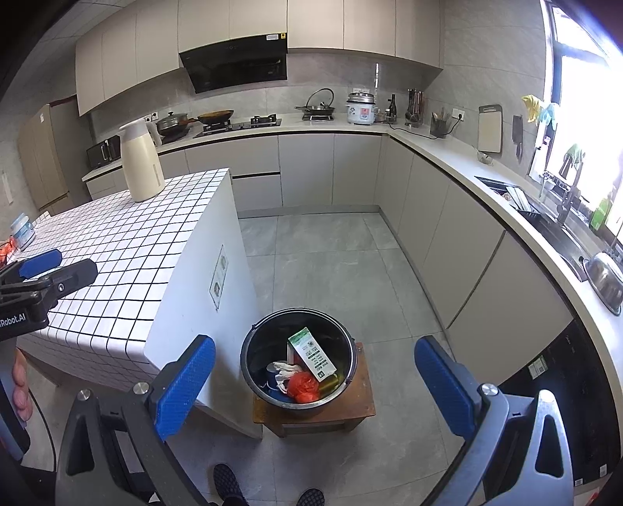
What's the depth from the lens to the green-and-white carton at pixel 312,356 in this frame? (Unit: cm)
About 52.3 cm.
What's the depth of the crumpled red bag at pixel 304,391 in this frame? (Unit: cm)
About 48.7 cm.
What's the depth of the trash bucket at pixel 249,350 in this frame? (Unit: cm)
About 48.6 cm.
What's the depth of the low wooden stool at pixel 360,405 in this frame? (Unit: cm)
About 59.1 cm.
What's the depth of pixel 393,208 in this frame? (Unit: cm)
About 175.3 cm.
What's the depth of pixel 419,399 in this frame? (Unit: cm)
About 95.8 cm.
